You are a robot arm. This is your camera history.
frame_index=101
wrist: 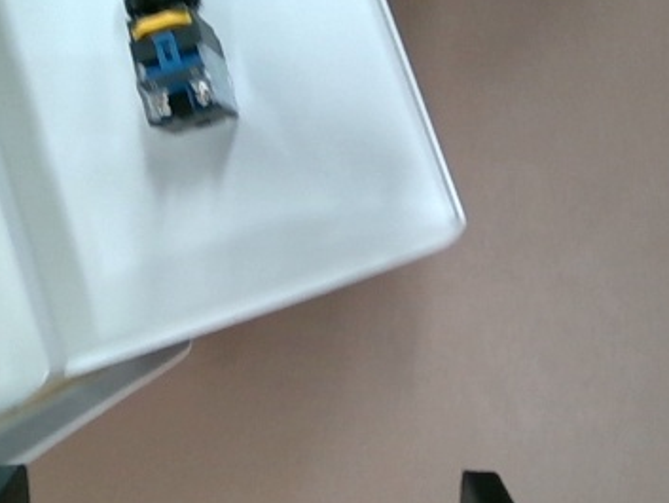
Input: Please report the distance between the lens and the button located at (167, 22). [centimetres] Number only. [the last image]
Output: 28.1
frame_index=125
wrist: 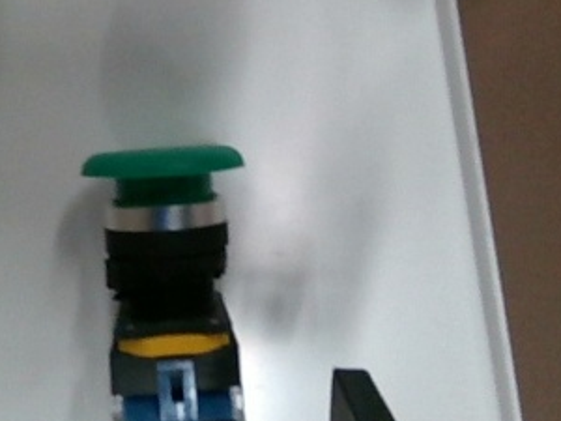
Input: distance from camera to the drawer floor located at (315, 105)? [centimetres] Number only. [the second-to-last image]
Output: 30.3
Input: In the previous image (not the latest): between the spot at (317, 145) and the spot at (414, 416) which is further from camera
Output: spot at (414, 416)
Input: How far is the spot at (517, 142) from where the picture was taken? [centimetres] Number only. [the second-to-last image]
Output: 37.1
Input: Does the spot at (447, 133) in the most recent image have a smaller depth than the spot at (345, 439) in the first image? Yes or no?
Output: yes
